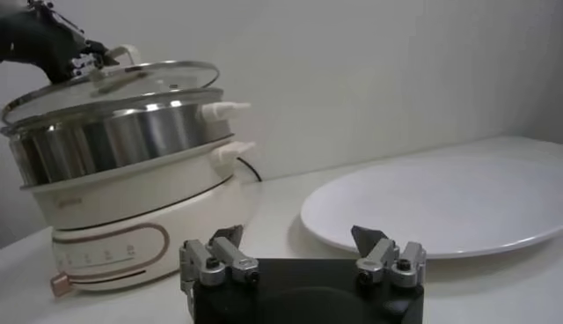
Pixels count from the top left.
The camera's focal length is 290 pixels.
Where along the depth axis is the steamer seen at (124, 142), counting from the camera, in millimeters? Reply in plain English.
Roughly 326 millimeters.
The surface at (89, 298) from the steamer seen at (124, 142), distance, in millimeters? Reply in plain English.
It comes to 199 millimeters.
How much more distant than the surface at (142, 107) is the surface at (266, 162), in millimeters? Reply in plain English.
The surface at (266, 162) is farther by 433 millimeters.
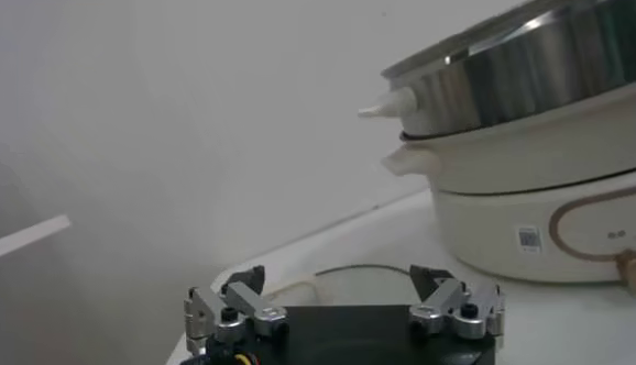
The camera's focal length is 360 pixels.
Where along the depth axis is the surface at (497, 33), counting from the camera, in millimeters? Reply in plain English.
Roughly 252 millimeters.
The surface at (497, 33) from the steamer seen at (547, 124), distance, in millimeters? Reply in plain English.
It comes to 72 millimeters.
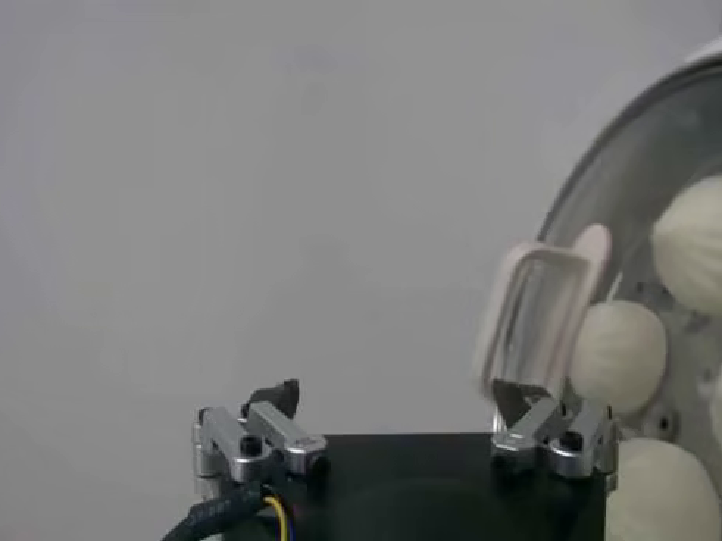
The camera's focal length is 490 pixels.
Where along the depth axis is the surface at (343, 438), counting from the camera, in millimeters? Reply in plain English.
Roughly 173 millimeters.
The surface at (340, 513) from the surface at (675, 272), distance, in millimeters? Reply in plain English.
It comes to 241 millimeters.
